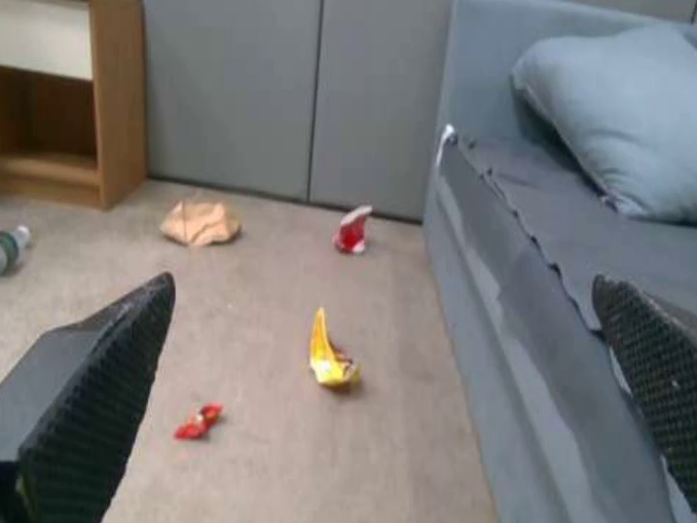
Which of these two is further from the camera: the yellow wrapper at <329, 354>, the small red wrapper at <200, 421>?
The yellow wrapper.
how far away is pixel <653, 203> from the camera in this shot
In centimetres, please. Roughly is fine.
74 cm.
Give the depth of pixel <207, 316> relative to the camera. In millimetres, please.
995 mm.
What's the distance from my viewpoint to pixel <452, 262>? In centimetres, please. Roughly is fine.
102 cm.
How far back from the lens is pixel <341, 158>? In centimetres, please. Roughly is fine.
169 cm.
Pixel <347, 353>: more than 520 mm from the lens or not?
Yes.
